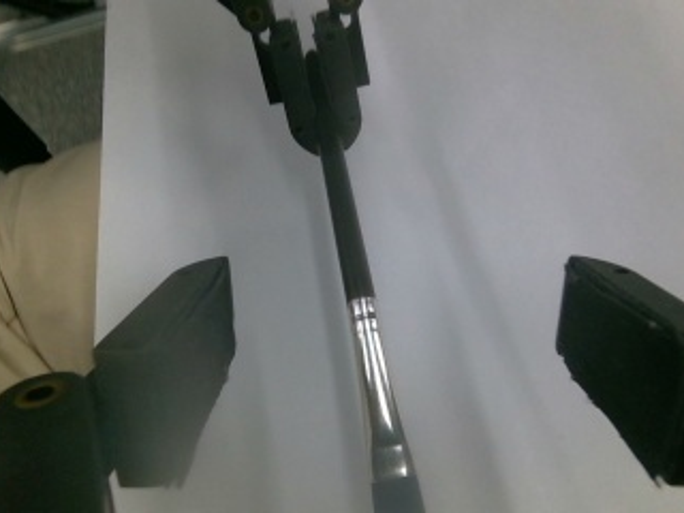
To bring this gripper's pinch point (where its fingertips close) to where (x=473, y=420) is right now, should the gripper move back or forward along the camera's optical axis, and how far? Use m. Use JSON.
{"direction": "forward", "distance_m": 0.056}

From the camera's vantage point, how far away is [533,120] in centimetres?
20.0

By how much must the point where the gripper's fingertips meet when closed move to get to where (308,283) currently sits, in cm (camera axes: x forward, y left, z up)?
(8.2, 2.6, -0.5)

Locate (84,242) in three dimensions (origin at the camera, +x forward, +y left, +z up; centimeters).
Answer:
(30.0, 16.4, 0.9)

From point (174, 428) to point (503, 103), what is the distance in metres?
0.190

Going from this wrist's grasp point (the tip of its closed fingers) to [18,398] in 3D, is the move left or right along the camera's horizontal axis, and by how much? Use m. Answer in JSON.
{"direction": "left", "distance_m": 0.055}

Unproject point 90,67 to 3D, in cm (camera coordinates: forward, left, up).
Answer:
(124.1, 66.3, 50.1)

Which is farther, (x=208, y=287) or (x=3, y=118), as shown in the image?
(x=3, y=118)

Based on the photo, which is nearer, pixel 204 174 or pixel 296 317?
pixel 296 317

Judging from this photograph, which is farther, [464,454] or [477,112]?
[477,112]

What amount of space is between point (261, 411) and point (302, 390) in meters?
0.018

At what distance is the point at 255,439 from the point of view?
0.585ft

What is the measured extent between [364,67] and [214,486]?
0.161m

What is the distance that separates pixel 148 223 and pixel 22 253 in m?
0.145

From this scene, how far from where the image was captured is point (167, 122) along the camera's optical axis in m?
0.231

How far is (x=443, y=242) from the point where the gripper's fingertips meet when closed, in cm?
8.4

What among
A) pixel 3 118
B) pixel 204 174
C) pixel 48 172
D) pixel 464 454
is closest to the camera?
pixel 464 454

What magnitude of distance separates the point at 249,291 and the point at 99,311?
0.220 feet

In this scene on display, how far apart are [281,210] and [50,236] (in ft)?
0.611

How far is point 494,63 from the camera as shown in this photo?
21.2 cm

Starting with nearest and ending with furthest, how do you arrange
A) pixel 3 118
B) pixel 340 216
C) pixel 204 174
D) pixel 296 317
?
1. pixel 340 216
2. pixel 296 317
3. pixel 204 174
4. pixel 3 118

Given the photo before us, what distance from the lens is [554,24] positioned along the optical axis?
0.697 feet

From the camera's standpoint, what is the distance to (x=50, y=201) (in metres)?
0.309

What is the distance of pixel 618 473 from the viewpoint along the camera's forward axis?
0.155 meters

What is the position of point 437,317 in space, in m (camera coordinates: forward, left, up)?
(0.182, -0.038, -0.024)

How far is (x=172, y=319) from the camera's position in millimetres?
74

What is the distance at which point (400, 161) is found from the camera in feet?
0.670
